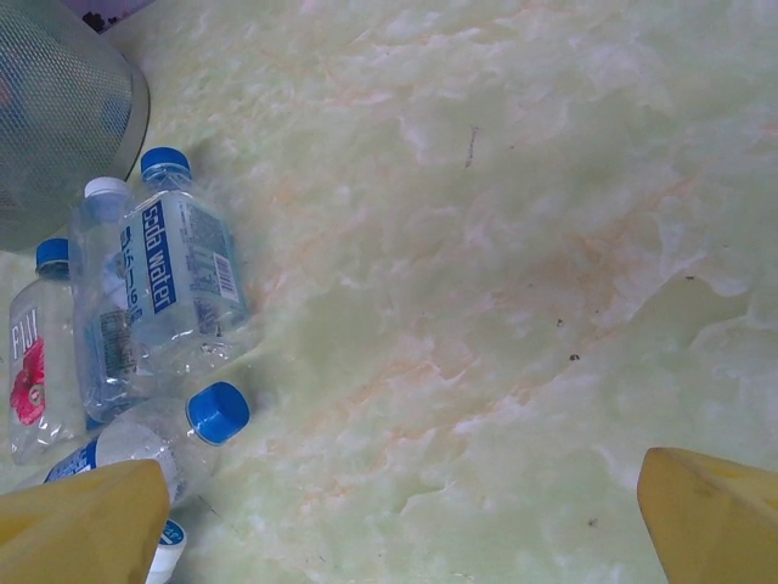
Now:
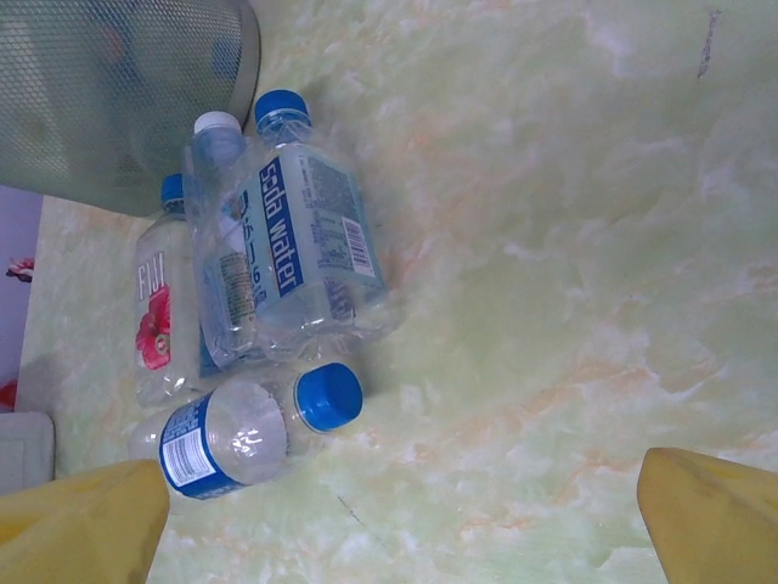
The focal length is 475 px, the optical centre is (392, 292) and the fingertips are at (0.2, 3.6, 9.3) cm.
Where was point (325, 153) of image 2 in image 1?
[202, 202]
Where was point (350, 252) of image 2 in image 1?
[218, 280]
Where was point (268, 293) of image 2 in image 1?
[143, 311]
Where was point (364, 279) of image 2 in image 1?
[229, 303]
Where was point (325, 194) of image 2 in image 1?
[200, 233]
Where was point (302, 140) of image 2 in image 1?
[182, 189]
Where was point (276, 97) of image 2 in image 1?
[161, 153]
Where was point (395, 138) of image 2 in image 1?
[263, 194]
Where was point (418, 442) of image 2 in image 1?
[269, 438]
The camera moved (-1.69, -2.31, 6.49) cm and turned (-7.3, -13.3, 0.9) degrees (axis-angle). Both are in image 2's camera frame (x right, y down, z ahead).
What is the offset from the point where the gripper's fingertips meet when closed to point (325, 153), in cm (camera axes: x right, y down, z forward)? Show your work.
Same point in image 1: (202, 202)
Lens distortion: small, but the parallax is too slight for a reliable depth
Estimated depth ≈ 25.7 cm
Right of the camera = (x - centre x) * depth / focal length = (325 - 392) * 25.7 / 475 = -3.6 cm
Down from the camera = (y - centre y) * depth / focal length = (153 - 292) * 25.7 / 475 = -7.5 cm
Offset = (right, down, depth) - fingertips = (-3.6, -7.5, 25.7) - (0.2, 3.6, 9.3) = (-3.8, -11.1, 16.4) cm
Between the fingers? no
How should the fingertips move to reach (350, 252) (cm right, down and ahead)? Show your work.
Same point in image 1: (218, 280)
Lens distortion: small
Without the rotation = (218, 280) rotated by (7.3, 13.3, -0.9) degrees = (334, 223)
Parallax in y = 223 - 252 = -29 px
Pixels from centre = 223 - 292 = -69 px
Depth = (focal length * move down - pixels from centre * move ahead) / parallax = (475 * (-2.31) - (-69) * 6.49) / (-29) = (-1097.25 - (-447.81)) / (-29) = -649.44 / (-29) = 22.4 cm
Right of the camera = (x - centre x) * depth / focal length = (350 - 392) * 22.4 / 475 = -2.0 cm
Down from the camera = (y - centre y) * depth / focal length = (252 - 292) * 22.4 / 475 = -1.9 cm
Offset = (right, down, depth) - fingertips = (-2.0, -1.9, 22.4) - (0.2, 3.6, 9.3) = (-2.2, -5.5, 13.1) cm
Between the fingers? no
